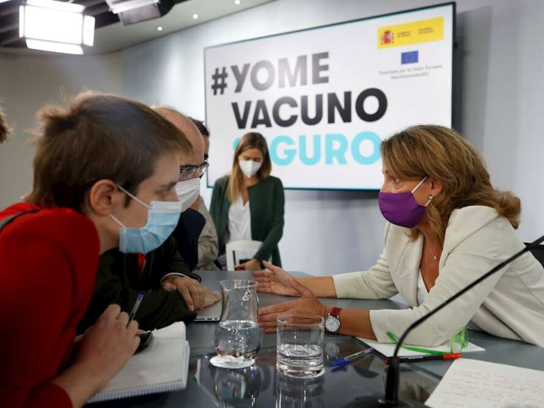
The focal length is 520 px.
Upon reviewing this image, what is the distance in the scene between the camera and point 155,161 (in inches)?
40.8

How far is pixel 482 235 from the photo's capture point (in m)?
1.55

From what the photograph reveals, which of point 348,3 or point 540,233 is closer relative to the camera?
point 540,233

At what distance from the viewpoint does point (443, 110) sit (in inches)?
141

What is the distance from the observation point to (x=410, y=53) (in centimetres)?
372

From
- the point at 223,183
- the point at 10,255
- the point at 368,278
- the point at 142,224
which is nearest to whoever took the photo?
the point at 10,255

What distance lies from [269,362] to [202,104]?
5037 mm

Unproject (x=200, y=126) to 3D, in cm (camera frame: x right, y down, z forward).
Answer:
(-33, -37, 245)

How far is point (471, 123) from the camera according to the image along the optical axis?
361 centimetres

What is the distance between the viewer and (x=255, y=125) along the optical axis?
15.9 feet

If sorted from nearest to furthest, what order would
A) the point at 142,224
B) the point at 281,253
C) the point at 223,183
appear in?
the point at 142,224 → the point at 223,183 → the point at 281,253

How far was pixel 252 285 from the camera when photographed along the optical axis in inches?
50.6

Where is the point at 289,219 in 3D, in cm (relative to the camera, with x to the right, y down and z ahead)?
(17, 15, 501)

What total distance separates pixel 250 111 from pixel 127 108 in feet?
12.8

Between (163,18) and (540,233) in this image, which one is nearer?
(540,233)

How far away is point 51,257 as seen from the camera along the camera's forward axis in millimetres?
798

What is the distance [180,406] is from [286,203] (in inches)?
159

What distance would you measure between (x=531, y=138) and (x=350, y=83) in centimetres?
140

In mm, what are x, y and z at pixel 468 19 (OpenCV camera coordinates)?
(1345, -1260, 3579)

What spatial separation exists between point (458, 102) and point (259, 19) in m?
2.29

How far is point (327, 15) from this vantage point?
14.7 ft

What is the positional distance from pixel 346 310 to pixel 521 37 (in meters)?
2.66

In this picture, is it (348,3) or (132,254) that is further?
(348,3)
